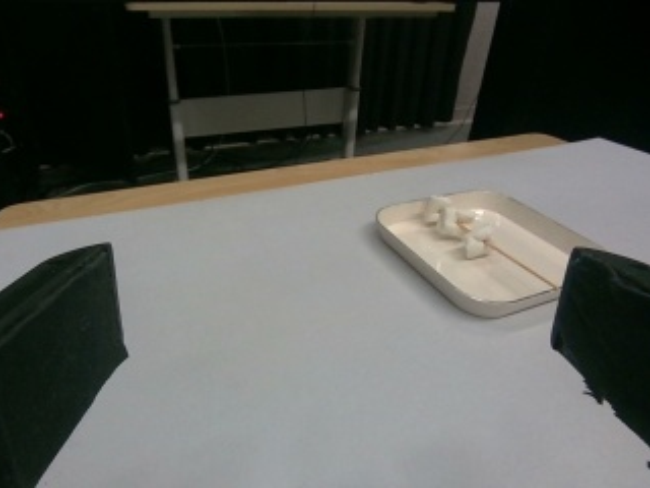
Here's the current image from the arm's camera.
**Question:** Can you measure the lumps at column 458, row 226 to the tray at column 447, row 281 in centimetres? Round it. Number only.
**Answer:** 10

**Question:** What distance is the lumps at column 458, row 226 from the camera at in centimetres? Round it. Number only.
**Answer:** 41

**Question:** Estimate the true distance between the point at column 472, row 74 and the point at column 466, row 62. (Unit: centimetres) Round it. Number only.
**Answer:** 9

